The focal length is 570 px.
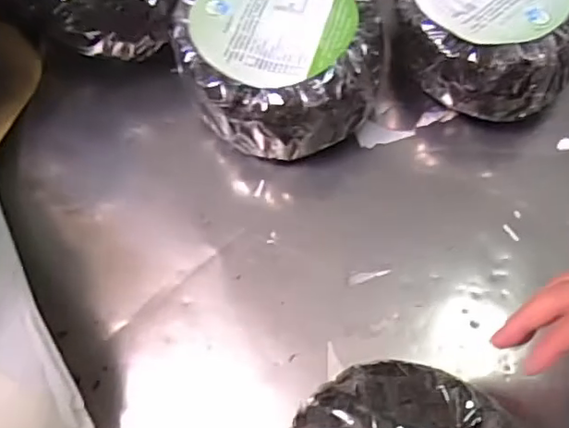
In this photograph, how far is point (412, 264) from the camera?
0.529m

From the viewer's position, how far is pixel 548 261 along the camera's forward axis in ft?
1.692

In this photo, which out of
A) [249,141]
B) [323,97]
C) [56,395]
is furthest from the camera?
[249,141]

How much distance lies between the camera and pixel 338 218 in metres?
0.561

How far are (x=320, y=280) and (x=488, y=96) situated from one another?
237mm

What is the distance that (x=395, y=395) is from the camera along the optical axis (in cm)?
38.9

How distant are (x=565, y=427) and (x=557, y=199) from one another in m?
0.221

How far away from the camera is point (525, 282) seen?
514 mm

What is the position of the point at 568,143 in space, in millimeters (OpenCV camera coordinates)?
(293, -73, 568)

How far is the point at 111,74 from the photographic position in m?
0.702

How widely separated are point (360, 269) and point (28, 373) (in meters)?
0.284

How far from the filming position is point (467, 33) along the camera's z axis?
0.525m

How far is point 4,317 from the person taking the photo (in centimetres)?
47.6

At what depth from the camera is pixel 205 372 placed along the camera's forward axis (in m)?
0.513

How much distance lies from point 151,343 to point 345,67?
0.302 meters

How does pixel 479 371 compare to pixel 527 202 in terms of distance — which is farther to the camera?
pixel 527 202

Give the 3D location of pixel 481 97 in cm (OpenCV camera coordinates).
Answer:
(18.9, -11.1, 54.0)

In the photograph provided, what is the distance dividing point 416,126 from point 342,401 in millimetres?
336

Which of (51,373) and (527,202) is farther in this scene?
(527,202)

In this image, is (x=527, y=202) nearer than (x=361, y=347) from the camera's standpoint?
No

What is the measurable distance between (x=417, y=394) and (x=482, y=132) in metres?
0.327

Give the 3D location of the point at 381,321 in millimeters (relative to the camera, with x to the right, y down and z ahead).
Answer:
(89, 97, 508)

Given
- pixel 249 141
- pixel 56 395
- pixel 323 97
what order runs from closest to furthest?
pixel 56 395 < pixel 323 97 < pixel 249 141
